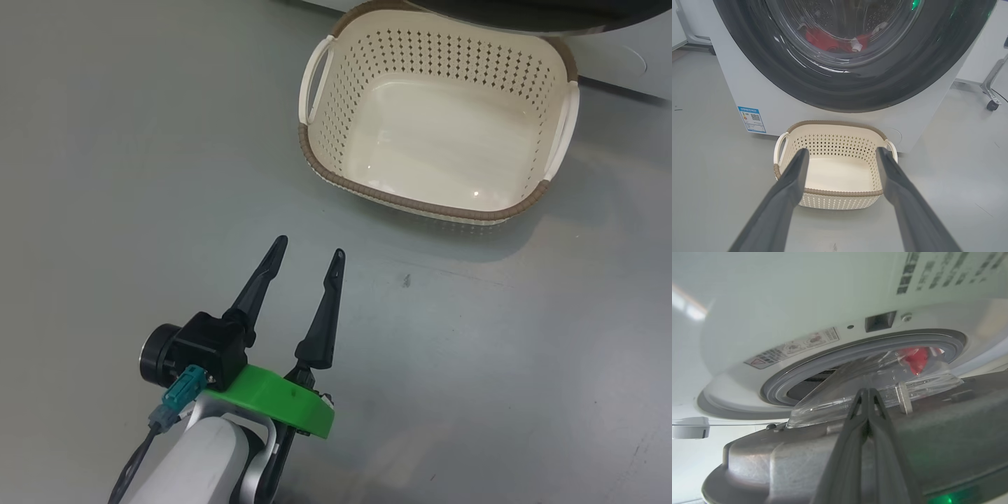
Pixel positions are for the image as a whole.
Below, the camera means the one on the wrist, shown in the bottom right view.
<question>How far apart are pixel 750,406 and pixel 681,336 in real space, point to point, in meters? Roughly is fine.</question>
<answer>0.23 meters</answer>
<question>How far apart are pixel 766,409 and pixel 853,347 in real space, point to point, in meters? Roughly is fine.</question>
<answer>0.24 meters</answer>
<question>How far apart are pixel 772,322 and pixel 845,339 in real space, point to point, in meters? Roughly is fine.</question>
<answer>0.07 meters</answer>
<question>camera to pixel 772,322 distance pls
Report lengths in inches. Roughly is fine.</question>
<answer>3 inches</answer>
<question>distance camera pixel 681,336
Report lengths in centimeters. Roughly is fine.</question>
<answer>8 centimeters</answer>
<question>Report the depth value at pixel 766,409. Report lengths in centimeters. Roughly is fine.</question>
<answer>33 centimeters</answer>
